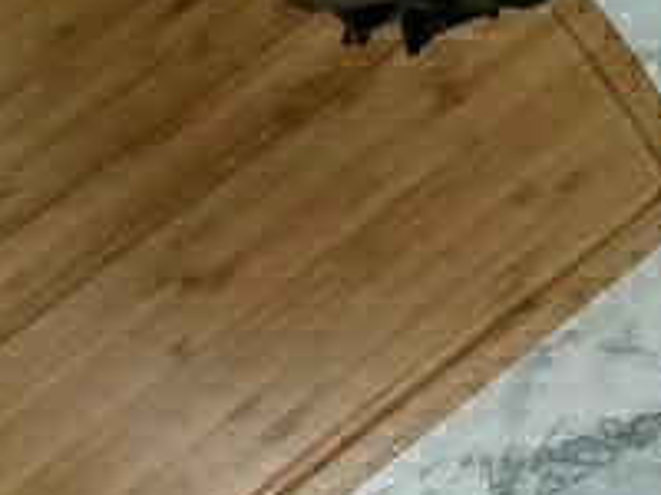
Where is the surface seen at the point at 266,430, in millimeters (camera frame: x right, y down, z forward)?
(-27, 76, 423)

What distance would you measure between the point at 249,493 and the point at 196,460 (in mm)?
25

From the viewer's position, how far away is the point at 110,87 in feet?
1.447

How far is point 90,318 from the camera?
423 mm

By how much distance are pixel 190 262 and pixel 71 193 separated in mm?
60

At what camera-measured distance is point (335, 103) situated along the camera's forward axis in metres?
0.449

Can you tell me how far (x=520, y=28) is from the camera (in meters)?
0.461

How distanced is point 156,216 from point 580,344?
191mm

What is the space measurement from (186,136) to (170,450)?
13.4cm

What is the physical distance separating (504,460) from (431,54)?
0.585 feet

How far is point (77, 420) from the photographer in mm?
416

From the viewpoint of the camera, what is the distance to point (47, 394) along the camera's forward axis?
41.7 centimetres

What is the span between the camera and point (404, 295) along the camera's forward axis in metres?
0.437

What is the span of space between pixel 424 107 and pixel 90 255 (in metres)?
0.159

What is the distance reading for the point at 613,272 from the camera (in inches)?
17.68

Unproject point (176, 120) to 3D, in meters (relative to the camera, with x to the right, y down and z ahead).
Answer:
(-0.067, -0.056, 0.441)

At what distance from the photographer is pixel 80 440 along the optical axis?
41.5 cm

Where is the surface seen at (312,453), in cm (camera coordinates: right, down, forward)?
(-0.8, 8.5, 42.4)
